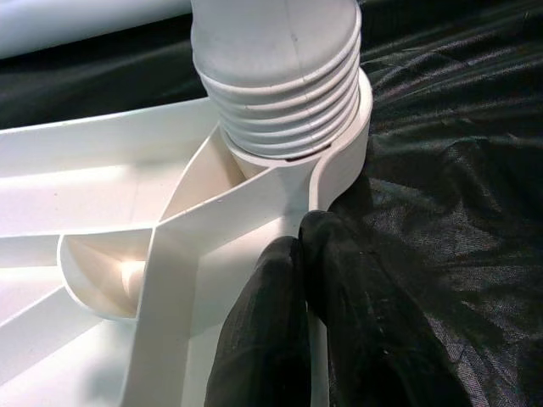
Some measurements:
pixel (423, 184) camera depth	15.6 centimeters.
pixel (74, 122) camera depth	19.7 centimeters.
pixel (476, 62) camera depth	18.6 centimeters.
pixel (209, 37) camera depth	9.9 centimeters.
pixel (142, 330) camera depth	12.6 centimeters.
